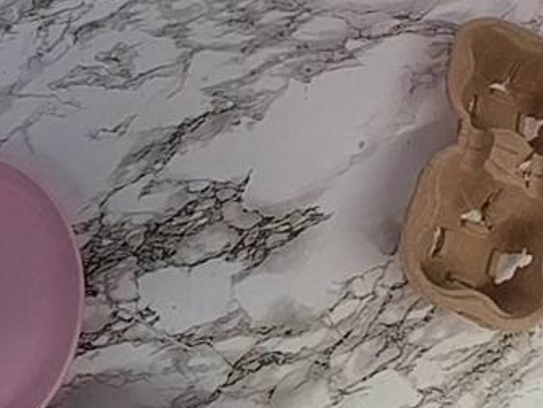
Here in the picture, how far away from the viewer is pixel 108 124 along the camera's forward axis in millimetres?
360

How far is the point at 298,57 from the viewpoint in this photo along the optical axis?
38.7cm

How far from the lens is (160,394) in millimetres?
298

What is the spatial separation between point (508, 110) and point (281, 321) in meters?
0.226

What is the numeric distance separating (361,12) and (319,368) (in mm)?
266

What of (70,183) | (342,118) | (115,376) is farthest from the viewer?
(342,118)

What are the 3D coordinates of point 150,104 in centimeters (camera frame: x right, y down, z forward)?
(-8.4, -6.9, 36.8)

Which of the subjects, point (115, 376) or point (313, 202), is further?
point (313, 202)

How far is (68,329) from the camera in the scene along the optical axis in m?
0.288

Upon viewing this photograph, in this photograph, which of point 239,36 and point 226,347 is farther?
point 239,36

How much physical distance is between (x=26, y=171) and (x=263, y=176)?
0.151m

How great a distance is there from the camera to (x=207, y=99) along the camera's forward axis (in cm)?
37.1

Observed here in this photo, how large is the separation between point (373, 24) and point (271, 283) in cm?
21.4

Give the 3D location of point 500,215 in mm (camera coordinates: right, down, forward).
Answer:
(150, 9, 337)

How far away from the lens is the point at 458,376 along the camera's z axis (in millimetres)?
309

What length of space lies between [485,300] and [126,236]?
217 millimetres

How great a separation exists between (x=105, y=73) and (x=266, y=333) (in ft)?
0.711

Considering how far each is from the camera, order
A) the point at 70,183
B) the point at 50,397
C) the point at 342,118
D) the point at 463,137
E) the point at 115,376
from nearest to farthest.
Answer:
1. the point at 50,397
2. the point at 115,376
3. the point at 463,137
4. the point at 70,183
5. the point at 342,118

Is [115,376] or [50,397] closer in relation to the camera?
[50,397]

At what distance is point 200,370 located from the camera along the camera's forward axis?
30.5 cm

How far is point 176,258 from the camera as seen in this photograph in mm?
329

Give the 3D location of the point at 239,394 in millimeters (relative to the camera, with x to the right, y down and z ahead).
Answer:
(-16, 109, 301)

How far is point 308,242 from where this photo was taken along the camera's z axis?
33.6cm
